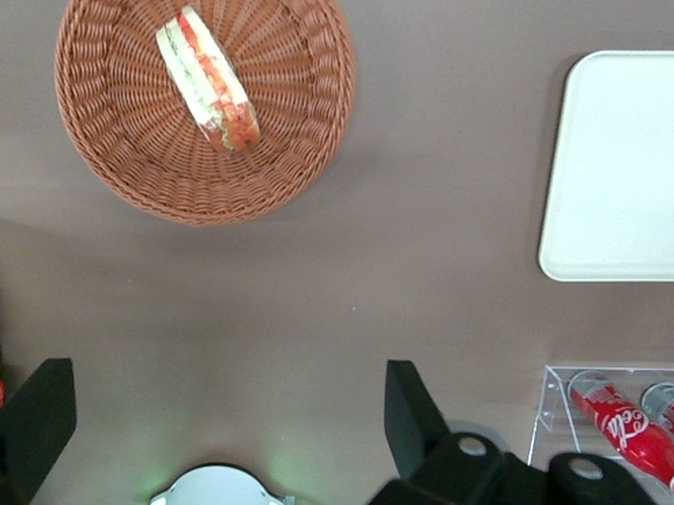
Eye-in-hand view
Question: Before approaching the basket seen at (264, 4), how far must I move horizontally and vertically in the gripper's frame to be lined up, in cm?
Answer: It's 0.6 centimetres to the right and 18.5 centimetres up.

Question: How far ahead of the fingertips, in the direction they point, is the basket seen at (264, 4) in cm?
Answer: I'd say 40.7 centimetres.

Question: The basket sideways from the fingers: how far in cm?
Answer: Estimate: 0.6 centimetres to the right.

